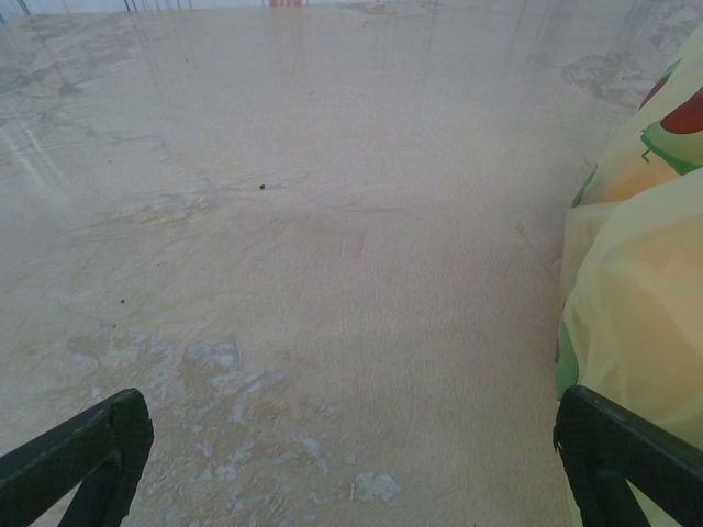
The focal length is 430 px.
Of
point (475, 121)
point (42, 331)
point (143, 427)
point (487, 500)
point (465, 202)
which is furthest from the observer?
point (475, 121)

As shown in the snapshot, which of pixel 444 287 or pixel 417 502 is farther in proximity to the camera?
pixel 444 287

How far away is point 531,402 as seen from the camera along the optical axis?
16.5 cm

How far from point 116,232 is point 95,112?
0.120 meters

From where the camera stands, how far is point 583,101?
0.964 ft

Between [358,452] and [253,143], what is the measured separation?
7.52 inches

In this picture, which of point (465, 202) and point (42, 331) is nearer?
point (42, 331)

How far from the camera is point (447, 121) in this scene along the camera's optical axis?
0.279m

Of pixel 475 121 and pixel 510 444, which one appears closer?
pixel 510 444

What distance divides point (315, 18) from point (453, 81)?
0.488 feet

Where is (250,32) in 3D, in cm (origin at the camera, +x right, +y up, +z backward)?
(-8.1, 19.3, -35.8)

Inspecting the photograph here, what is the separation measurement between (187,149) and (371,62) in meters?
0.159

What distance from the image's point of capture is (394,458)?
15.3 cm

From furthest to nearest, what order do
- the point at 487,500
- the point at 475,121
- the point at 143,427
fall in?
the point at 475,121, the point at 487,500, the point at 143,427

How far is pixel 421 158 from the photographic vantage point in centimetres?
25.6

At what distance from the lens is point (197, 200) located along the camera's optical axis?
9.23 inches

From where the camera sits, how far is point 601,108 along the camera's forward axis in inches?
11.37

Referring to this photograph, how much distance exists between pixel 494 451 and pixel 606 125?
0.756 feet

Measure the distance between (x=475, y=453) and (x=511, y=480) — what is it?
0.014 m

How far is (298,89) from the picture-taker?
30.3cm

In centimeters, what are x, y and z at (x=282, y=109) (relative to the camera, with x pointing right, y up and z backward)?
(-4.3, 10.2, -28.8)

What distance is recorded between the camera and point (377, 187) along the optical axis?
0.241 m

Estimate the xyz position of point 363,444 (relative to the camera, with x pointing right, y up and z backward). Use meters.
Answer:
(0.006, -0.067, -0.156)
